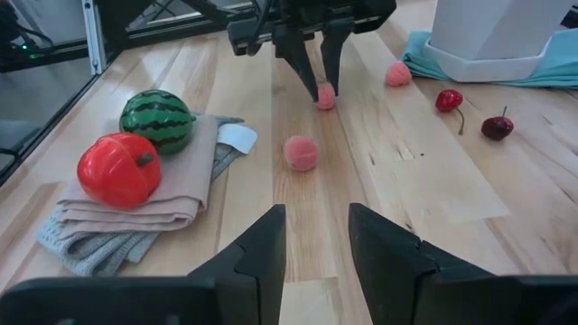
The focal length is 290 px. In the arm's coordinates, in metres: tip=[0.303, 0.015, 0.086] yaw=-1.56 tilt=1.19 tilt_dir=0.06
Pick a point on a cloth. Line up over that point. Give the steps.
Cloth: pixel (554, 75)
Where the gripper would land: (329, 319)
Offset right in the image ≈ 0.255 m
Offset up in the image ≈ 0.217 m
Image right, in the arm's axes = (cos(yaw), sin(yaw)) = (cos(-1.56), sin(-1.56)) = (0.011, -1.000)
Image up, in the arm's axes = (-sin(yaw), cos(yaw)) = (1.000, 0.011)
Move = offset right × image right + offset up × image up = 0.255 × (0.011, -1.000) + 0.217 × (1.000, 0.011) = (0.220, -0.253) m
Target = tip + move = (0.303, 0.015) + (0.220, -0.253) = (0.523, -0.238) m
Length of the move = √(0.220² + (-0.253)²) = 0.335 m
Lined up already (within 0.02 m)? 0.335 ≥ 0.02, so no
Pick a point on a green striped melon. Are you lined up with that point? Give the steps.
Green striped melon: pixel (157, 117)
Where the gripper would land: (329, 319)
Offset right in the image ≈ -0.130 m
Offset up in the image ≈ 0.142 m
Image right, in the arm's axes = (cos(yaw), sin(yaw)) = (cos(-1.56), sin(-1.56)) = (0.011, -1.000)
Image up, in the arm's axes = (-sin(yaw), cos(yaw)) = (1.000, 0.011)
Move = offset right × image right + offset up × image up = -0.130 × (0.011, -1.000) + 0.142 × (1.000, 0.011) = (0.141, 0.132) m
Target = tip + move = (0.303, 0.015) + (0.141, 0.132) = (0.444, 0.147) m
Length of the move = √(0.141² + 0.132²) = 0.193 m
Lined up (within 0.02 m)? 0.193 ≥ 0.02, so no
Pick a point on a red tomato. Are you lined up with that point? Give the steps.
Red tomato: pixel (119, 166)
Where the gripper would land: (329, 319)
Offset right in the image ≈ -0.142 m
Offset up in the image ≈ 0.088 m
Image right, in the arm's axes = (cos(yaw), sin(yaw)) = (cos(-1.56), sin(-1.56)) = (0.011, -1.000)
Image up, in the arm's axes = (-sin(yaw), cos(yaw)) = (1.000, 0.011)
Move = offset right × image right + offset up × image up = -0.142 × (0.011, -1.000) + 0.088 × (1.000, 0.011) = (0.086, 0.143) m
Target = tip + move = (0.303, 0.015) + (0.086, 0.143) = (0.389, 0.158) m
Length of the move = √(0.086² + 0.143²) = 0.167 m
Lined up (within 0.02 m)? 0.167 ≥ 0.02, so no
